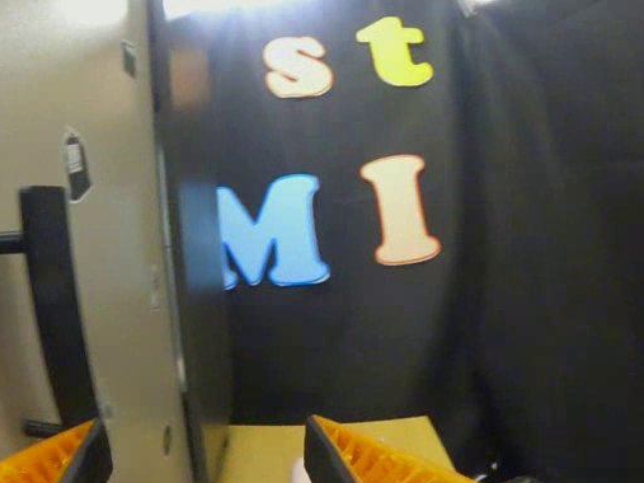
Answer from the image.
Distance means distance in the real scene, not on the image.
Quick check: how far is the spot at pixel (165, 37) from the spot at pixel (409, 163)? Answer: The vector from the spot at pixel (165, 37) to the spot at pixel (409, 163) has a length of 30.9 in.
closer one? the spot at pixel (165, 37) / the spot at pixel (488, 98) Answer: Of the spot at pixel (488, 98) and the spot at pixel (165, 37), the one nearer the lens is the spot at pixel (165, 37).
How far back from the lens is the spot at pixel (409, 163)? Answer: The distance between the lens and the spot at pixel (409, 163) is 41.9 in.
